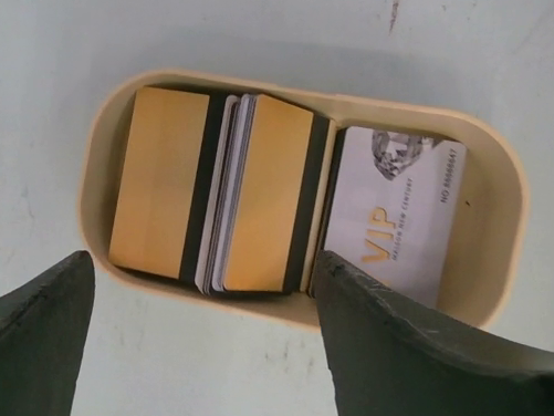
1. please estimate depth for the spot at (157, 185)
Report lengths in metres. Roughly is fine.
0.21 m
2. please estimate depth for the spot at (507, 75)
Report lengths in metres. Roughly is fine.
0.24 m
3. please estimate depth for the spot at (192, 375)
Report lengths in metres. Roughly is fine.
0.25 m
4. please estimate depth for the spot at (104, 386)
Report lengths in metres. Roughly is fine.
0.26 m
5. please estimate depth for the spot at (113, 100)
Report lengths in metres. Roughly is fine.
0.22 m
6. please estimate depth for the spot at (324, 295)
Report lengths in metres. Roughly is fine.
0.14 m
